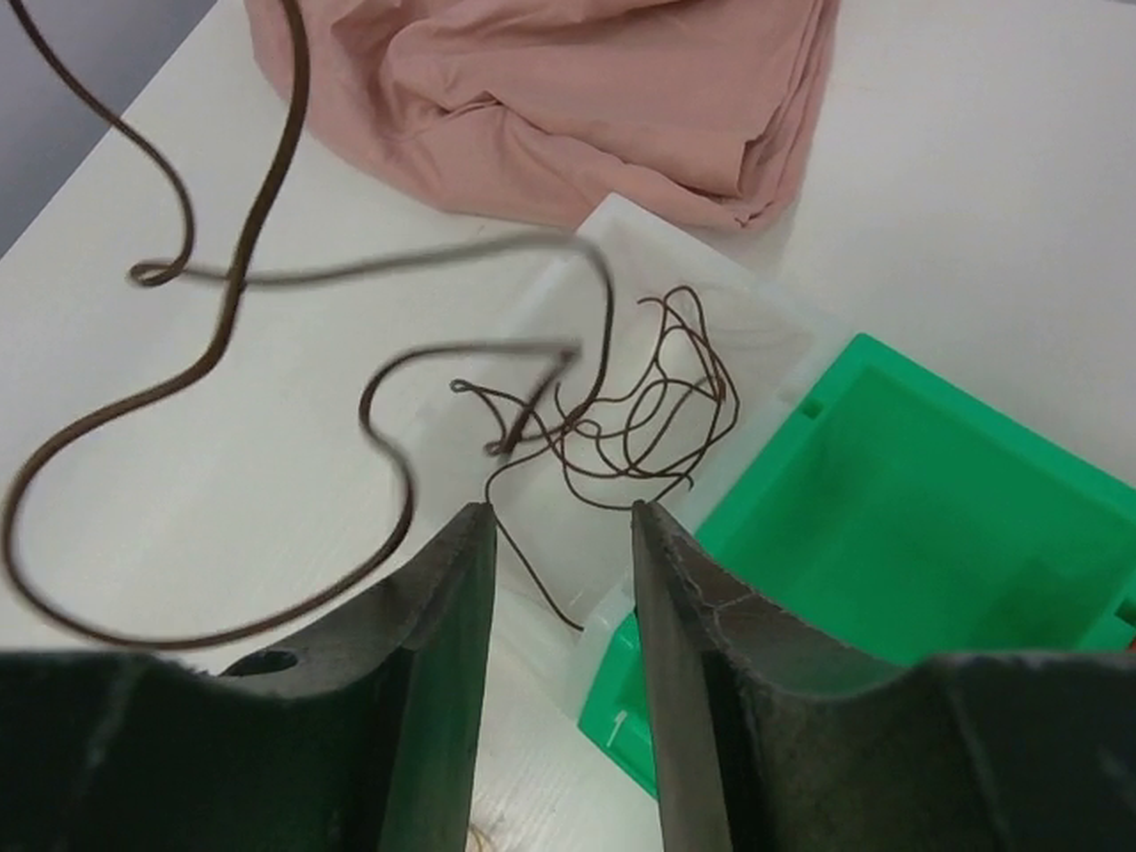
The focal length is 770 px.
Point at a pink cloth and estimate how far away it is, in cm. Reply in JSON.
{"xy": [522, 107], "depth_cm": 41.9}
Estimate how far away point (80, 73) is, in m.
0.574
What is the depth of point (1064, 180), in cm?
35.9
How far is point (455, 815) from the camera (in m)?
0.105
